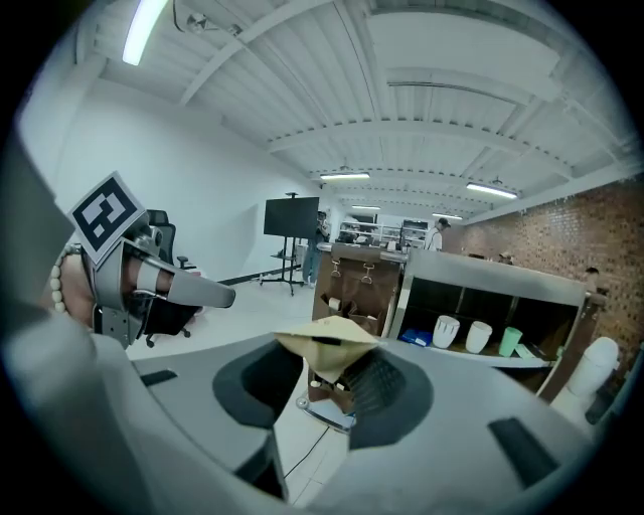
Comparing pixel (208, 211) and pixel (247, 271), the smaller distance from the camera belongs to pixel (208, 211).
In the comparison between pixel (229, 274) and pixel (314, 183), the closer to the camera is pixel (229, 274).
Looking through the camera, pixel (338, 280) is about 1.6 ft away.
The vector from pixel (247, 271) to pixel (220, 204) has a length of 4.4 ft.
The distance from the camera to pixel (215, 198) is 6.7 ft.
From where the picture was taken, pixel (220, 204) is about 7.0 ft away.
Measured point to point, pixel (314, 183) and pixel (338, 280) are 14.7 ft apart.
